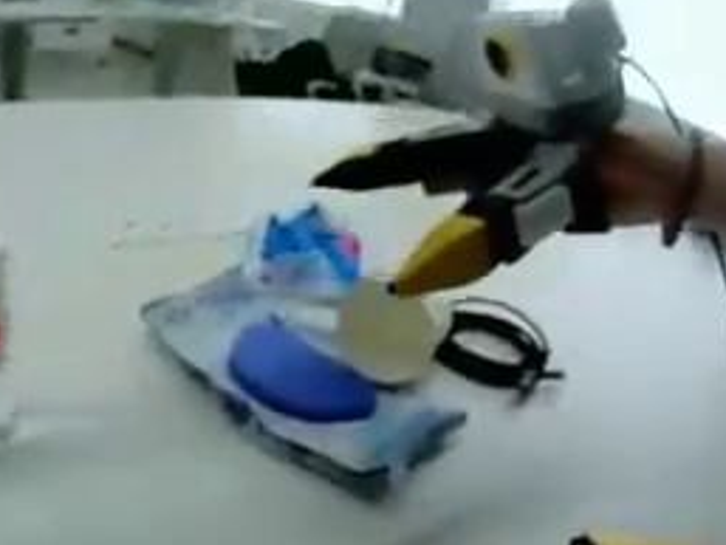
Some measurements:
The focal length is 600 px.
Q1. Who's closer to the camera, the point at (162, 433) or the point at (394, 405)?
[A] the point at (394, 405)
[B] the point at (162, 433)
A1. B

Q2. Could you estimate how much farther the point at (24, 216) is from the camera than the point at (487, 419)?
[A] 5.4 cm
[B] 10.5 cm
[C] 2.8 cm
A2. B

Q3. How far off is the point at (100, 441) from whoever took this picture?
[A] 16.5 cm
[B] 30.5 cm
[C] 8.9 cm
A3. B

Q4. Depth of the point at (224, 498) from the viewer?
[A] 18.4 cm
[B] 29.7 cm
A4. B

Q5. So how far away from us is the point at (156, 314) in this picture?
[A] 20.2 cm
[B] 40.0 cm
[C] 10.3 cm
A5. B

Q6. What is the Euclidean distance between the point at (24, 216) and the point at (487, 419)?
[A] 22.9 cm
[B] 193.1 cm
[C] 94.9 cm
[D] 46.6 cm
A6. D

Q7. How far apart, point to point, are the point at (156, 314) and the point at (162, 433)?
[A] 5.5 cm
[B] 10.2 cm
A7. B

Q8. How far is the point at (394, 405) away from the point at (100, 441)?
[A] 41.4 cm
[B] 90.2 cm
[C] 8.7 cm
[D] 19.0 cm
A8. D

